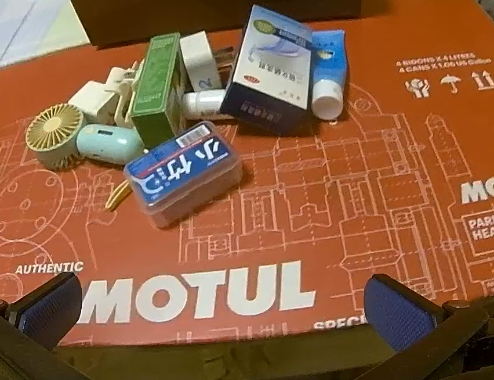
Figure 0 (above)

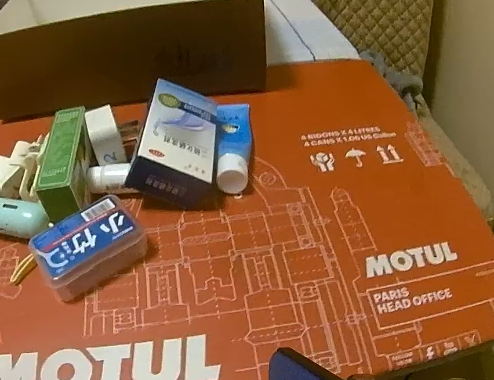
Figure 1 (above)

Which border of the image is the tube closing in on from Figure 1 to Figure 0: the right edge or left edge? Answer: right edge
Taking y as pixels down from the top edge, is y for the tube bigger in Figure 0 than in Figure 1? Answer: no
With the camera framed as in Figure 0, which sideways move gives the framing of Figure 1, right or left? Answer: right
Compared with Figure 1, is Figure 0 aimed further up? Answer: no
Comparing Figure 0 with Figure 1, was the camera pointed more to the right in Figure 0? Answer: no
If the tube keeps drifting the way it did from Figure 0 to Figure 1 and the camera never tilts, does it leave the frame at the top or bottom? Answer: bottom
